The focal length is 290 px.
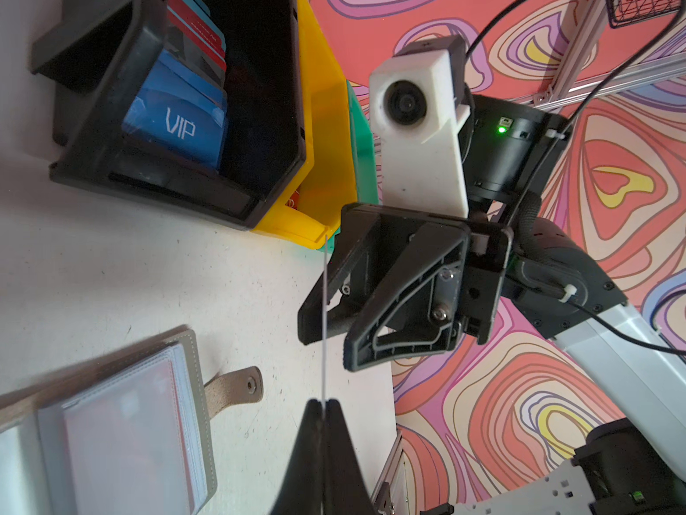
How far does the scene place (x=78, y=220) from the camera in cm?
13.1

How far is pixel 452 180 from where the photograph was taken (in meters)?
0.158

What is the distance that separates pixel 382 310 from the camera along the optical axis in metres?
0.123

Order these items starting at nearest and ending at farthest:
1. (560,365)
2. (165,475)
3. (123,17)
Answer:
(123,17), (165,475), (560,365)

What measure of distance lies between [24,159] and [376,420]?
1.991 ft

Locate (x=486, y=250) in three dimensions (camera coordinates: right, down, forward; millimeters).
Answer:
(77, -4, 165)

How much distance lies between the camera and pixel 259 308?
26.1 centimetres

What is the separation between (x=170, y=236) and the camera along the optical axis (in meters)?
0.180

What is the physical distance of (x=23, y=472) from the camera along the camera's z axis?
0.103m

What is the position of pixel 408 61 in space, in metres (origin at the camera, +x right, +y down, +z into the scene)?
(0.028, -0.081, 0.131)

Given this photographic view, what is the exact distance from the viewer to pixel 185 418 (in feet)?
0.541

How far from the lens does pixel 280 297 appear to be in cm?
29.8

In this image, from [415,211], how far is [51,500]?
0.208 m

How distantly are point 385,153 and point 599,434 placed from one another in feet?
1.214

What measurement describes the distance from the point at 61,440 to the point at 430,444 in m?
0.806

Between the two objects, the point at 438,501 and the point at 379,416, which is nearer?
the point at 379,416

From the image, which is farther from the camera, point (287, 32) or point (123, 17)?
point (287, 32)
